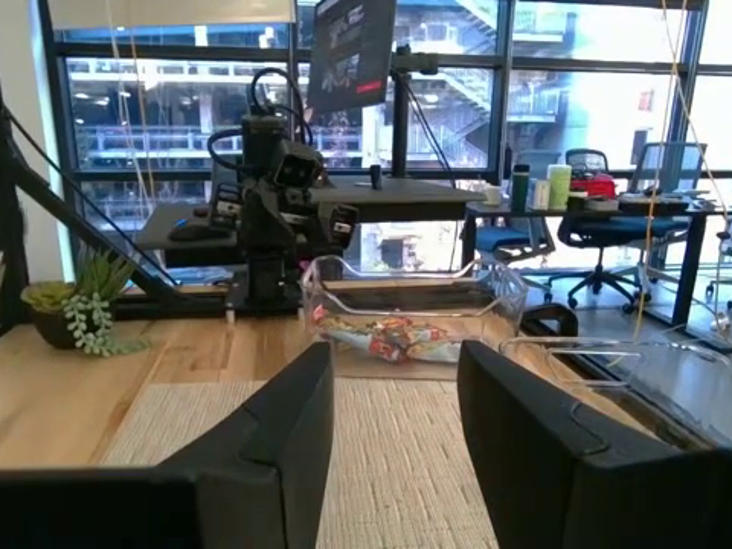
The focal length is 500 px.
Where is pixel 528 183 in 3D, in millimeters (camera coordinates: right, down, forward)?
(796, -447, 2468)

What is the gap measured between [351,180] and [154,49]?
8.563 feet

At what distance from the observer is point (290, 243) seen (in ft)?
1.983

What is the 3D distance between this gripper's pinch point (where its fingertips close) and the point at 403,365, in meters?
0.495

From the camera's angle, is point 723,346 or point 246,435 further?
point 723,346

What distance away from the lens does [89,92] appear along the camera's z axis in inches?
126.22

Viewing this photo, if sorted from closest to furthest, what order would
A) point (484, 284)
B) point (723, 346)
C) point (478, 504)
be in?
point (478, 504) → point (484, 284) → point (723, 346)

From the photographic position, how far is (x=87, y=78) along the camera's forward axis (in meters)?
3.186

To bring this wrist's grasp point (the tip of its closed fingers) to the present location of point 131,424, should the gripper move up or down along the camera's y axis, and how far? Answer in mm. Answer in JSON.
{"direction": "down", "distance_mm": 123}

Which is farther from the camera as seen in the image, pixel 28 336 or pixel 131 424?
pixel 28 336

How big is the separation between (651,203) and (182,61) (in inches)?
117.61

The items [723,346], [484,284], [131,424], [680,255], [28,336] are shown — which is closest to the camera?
[131,424]

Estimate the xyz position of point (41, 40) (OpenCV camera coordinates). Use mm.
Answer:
(-2056, -1484, 3014)

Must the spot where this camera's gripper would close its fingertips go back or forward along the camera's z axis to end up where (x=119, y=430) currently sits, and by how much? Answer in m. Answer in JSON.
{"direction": "forward", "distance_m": 0.337}

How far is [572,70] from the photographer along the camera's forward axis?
3583 mm

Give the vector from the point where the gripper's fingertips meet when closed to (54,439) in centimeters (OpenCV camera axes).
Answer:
(-28.6, 13.0, 31.8)

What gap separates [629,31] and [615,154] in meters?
0.857

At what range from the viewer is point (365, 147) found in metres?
3.295

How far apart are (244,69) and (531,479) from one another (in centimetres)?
362.2

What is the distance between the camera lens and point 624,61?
3.611 metres

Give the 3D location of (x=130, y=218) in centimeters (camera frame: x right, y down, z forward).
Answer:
(-166.3, -39.2, 340.2)

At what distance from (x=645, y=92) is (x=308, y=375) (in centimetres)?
433.3

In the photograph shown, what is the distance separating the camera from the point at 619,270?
375.1cm

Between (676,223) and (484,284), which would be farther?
(676,223)

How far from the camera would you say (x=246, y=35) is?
3255 mm

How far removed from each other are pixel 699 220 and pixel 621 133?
1.065 meters

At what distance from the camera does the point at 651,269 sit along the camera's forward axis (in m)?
3.558
